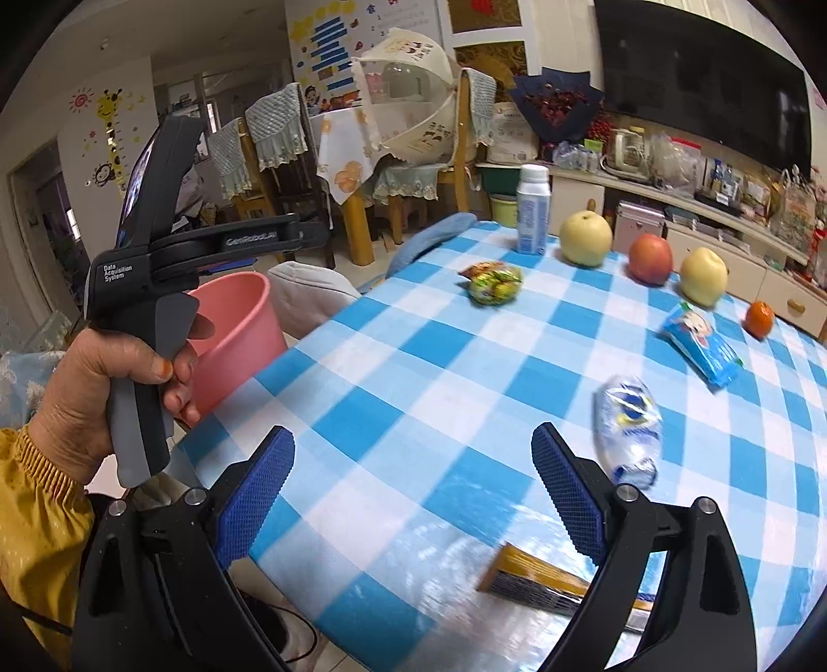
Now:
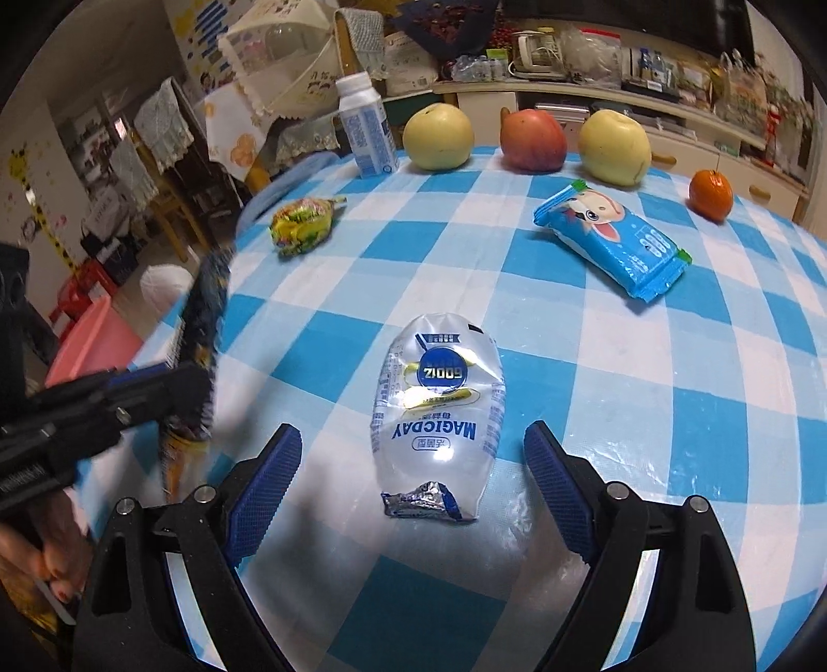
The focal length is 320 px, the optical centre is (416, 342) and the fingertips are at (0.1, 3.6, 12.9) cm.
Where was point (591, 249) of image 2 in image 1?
[691, 351]
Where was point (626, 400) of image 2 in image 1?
[709, 438]
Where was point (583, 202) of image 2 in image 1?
[691, 320]
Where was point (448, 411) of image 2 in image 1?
[644, 427]
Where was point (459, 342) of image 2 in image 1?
[641, 392]
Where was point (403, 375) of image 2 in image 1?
[616, 406]
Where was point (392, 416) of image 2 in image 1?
[616, 427]
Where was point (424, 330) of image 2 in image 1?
[623, 382]
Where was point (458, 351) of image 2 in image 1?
[641, 397]
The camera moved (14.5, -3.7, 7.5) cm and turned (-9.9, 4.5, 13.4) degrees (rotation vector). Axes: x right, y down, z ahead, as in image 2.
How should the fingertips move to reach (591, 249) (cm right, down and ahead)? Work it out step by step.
Same point in image 1: (691, 351)
Lens distortion: too large to triangulate
Estimated depth ≈ 17.4 cm
Right of the camera ≈ 11.1 cm
Down from the camera ≈ -5.9 cm
From the fingertips = (right, down, depth) - fingertips = (11.1, -5.9, 17.4) - (0.1, 3.6, 12.9) = (11.0, -9.5, 4.5) cm
Between the fingers? no
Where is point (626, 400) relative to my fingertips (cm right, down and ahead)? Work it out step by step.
Same point in image 1: (709, 438)
Lens distortion: too large to triangulate
Estimated depth ≈ 12.6 cm
Right of the camera ≈ 10.0 cm
Down from the camera ≈ 2.8 cm
From the fingertips = (right, down, depth) - fingertips = (10.0, 2.8, 12.6) - (0.1, 3.6, 12.9) = (9.9, -0.8, -0.3) cm
Between the fingers? no
